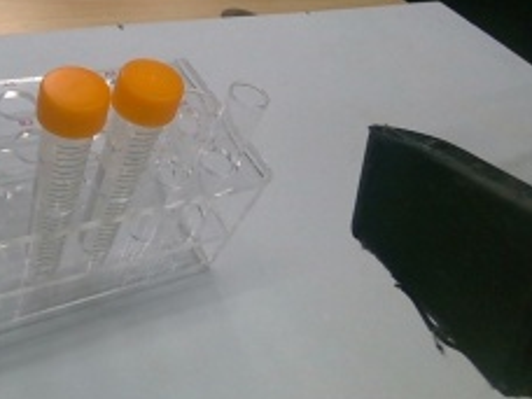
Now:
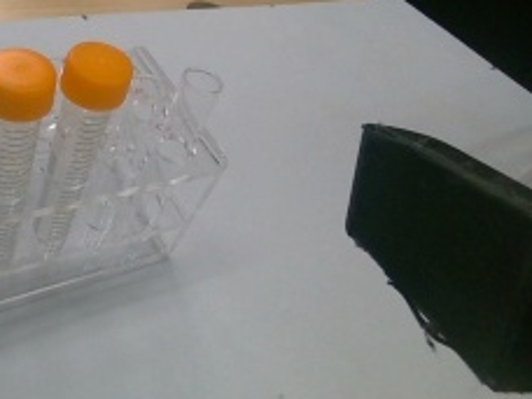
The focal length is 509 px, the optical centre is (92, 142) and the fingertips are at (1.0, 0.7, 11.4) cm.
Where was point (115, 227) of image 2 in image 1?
[157, 238]
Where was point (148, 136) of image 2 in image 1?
[192, 149]
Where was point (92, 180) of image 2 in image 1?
[137, 193]
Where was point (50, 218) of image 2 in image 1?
[96, 229]
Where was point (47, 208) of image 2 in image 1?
[95, 220]
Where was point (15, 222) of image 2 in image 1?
[63, 234]
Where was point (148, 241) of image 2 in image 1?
[189, 252]
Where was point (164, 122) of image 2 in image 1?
[208, 135]
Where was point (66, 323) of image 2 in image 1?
[109, 332]
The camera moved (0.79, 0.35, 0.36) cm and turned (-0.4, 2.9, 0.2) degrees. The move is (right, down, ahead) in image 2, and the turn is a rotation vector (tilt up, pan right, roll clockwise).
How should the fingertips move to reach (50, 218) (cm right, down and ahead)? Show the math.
In image 1: (96, 229)
Lens distortion: small
Without the rotation = (96, 229) rotated by (0.4, -2.9, -0.2) degrees = (71, 225)
Disparity in x = 71 - 50 = 21 px
Pixels from centre = 71 - 92 = -21 px
Depth = (focal length · move right - pixels from centre · move ahead) / disparity = (509 · 0.79 - (-21) · 0.36) / 21 = (402.11 - (-7.56)) / 21 = 409.67 / 21 = 19.5 cm
Right of the camera = (x - centre x) · depth / focal length = (50 - 92) · 19.5 / 509 = -1.6 cm
Down from the camera = (y - centre y) · depth / focal length = (218 - 142) · 19.5 / 509 = 2.9 cm
Offset = (right, down, depth) - fingertips = (-1.6, 2.9, 19.5) - (1.0, 0.7, 11.4) = (-2.6, 2.2, 8.1) cm
Would closing now pinch that exact spot? no
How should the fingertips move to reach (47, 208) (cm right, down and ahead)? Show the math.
In image 1: (95, 220)
Lens distortion: small
Without the rotation = (95, 220) rotated by (0.4, -2.9, -0.2) degrees = (69, 216)
Disparity in x = 69 - 47 = 22 px
Pixels from centre = 69 - 92 = -23 px
Depth = (focal length · move right - pixels from centre · move ahead) / disparity = (509 · 0.79 - (-23) · 0.36) / 22 = (402.11 - (-8.28)) / 22 = 410.39 / 22 = 18.7 cm
Right of the camera = (x - centre x) · depth / focal length = (47 - 92) · 18.7 / 509 = -1.7 cm
Down from the camera = (y - centre y) · depth / focal length = (208 - 142) · 18.7 / 509 = 2.4 cm
Offset = (right, down, depth) - fingertips = (-1.7, 2.4, 18.7) - (1.0, 0.7, 11.4) = (-2.7, 1.7, 7.3) cm
Would closing now pinch that exact spot? no
